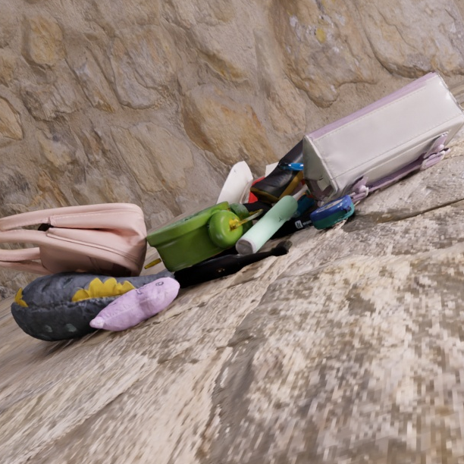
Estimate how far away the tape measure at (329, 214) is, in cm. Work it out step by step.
Opposite edges: (311, 224), (353, 204)
True span across the line of sight ~ 5.6 cm
Apparent span = sqrt((353 - 311)**2 + (224 - 204)**2) = 47 px
Focal length ~ 700 px
Distance = focal length * true span / apparent span = 700 * 5.6 / 47 = 83.4 cm
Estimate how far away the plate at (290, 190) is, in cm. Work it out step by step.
Opposite edges: (258, 222), (305, 184)
True span across the line of sight ~ 10.1 cm
Apparent span = sqrt((305 - 258)**2 + (222 - 184)**2) = 60 px
Distance = focal length * true span / apparent span = 700 * 10.1 / 60 = 117.8 cm
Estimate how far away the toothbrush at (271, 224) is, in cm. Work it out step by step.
Opposite edges: (238, 254), (307, 188)
True span across the line of sight ~ 12.6 cm
Apparent span = sqrt((307 - 238)**2 + (254 - 188)**2) = 95 px
Distance = focal length * true span / apparent span = 700 * 12.6 / 95 = 92.8 cm
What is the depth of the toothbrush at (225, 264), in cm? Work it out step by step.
Opposite edges: (177, 281), (291, 243)
True span across the line of sight ~ 14.5 cm
Apparent span = sqrt((291 - 177)**2 + (281 - 243)**2) = 120 px
Distance = focal length * true span / apparent span = 700 * 14.5 / 120 = 84.6 cm
